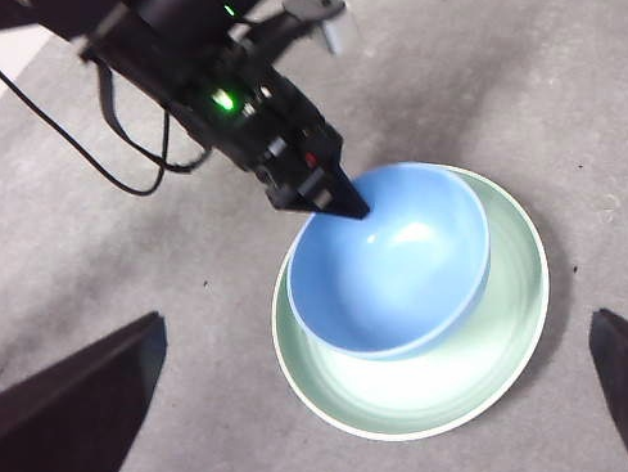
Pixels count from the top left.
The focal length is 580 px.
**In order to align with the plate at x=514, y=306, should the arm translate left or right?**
right

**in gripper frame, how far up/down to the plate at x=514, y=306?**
down by 5.7 inches

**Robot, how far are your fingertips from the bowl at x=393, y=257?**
11.5 inches

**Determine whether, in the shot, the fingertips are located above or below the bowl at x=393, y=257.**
below

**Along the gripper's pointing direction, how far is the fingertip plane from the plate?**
9.2 inches

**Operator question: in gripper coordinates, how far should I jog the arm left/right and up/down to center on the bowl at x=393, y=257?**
right by 0.4 inches, down by 4.9 inches

